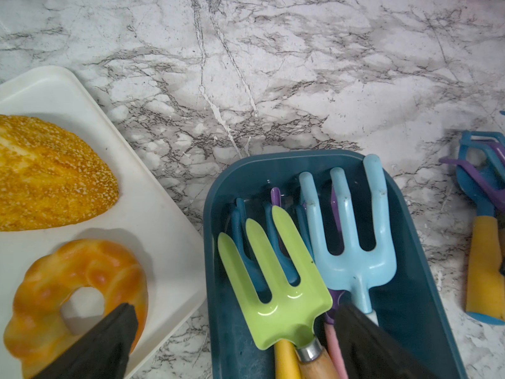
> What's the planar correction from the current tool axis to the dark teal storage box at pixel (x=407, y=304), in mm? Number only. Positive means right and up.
[+136, -59]
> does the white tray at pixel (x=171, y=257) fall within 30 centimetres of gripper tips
yes
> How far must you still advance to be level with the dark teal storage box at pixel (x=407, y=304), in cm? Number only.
4.8
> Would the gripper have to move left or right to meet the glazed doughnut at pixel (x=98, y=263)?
left
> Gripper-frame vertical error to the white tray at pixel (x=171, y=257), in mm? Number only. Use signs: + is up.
-54
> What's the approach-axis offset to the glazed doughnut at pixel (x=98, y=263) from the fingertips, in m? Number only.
0.068
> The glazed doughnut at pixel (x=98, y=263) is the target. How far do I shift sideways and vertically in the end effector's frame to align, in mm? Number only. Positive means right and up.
[-110, -39]
